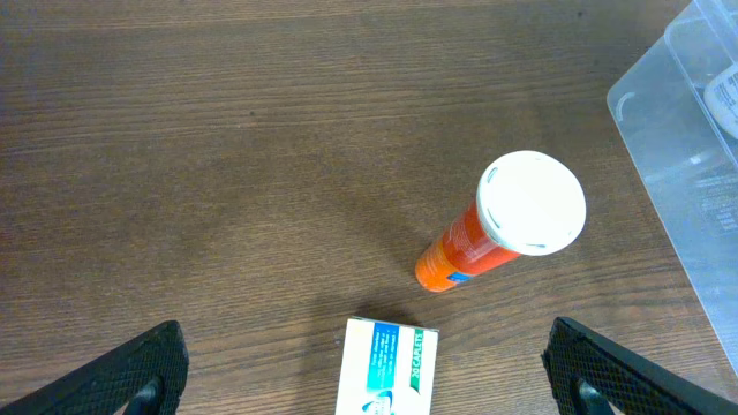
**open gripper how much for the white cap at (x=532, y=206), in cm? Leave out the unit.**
3.4

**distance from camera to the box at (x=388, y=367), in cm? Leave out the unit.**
19.9

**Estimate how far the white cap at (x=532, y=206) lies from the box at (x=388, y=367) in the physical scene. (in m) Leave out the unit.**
0.125

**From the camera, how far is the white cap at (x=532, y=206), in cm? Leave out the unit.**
11.6

